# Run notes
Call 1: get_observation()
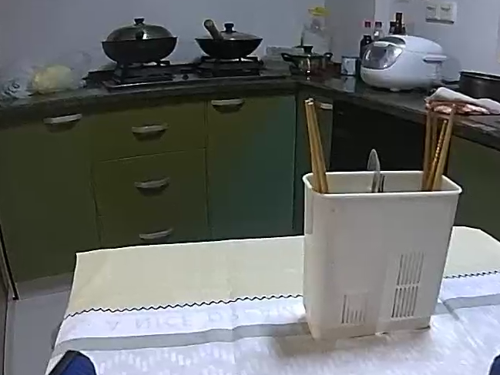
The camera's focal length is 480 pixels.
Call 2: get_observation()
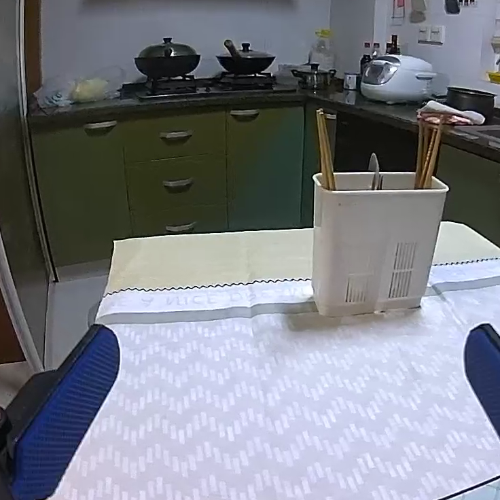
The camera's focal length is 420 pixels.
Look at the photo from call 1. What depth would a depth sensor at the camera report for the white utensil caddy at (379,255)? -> 43.8 cm.
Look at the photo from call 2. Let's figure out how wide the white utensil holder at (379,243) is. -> 14.2 cm.
